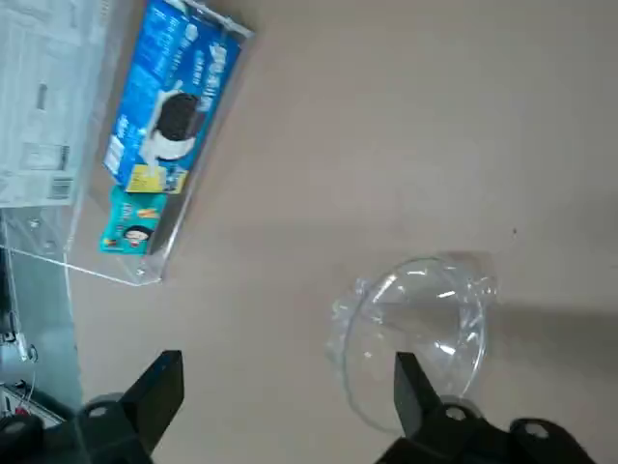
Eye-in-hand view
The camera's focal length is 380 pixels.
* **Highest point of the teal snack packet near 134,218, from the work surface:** 7 centimetres
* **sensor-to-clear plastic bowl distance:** 28 centimetres
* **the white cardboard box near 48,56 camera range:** 32 centimetres
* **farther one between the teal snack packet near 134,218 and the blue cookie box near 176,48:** The teal snack packet
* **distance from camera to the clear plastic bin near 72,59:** 33 centimetres
